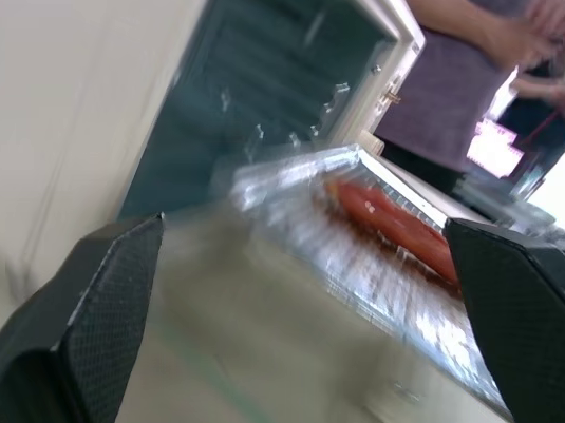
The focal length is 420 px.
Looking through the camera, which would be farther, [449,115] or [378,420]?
[449,115]

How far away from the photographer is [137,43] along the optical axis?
0.127 metres

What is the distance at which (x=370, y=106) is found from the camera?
41.0 cm

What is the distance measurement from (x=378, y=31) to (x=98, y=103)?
0.291 m

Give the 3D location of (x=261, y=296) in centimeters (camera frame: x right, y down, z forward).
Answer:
(-1.3, 5.1, 24.9)

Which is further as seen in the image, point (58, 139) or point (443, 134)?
point (443, 134)

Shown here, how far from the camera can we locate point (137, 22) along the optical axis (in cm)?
12.4

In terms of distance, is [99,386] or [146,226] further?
[146,226]

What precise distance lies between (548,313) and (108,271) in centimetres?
7.2

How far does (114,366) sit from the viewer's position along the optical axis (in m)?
0.071

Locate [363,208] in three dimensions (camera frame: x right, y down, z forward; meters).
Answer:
(0.045, -0.002, 0.232)

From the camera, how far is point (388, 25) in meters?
0.348

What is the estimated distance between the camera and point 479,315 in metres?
0.086

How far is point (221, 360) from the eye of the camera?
19.5 centimetres

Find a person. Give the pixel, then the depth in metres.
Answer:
(467,44), 0.822 metres

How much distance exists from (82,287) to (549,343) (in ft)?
0.244

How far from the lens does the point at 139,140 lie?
0.140 metres

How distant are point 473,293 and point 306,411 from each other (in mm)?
138
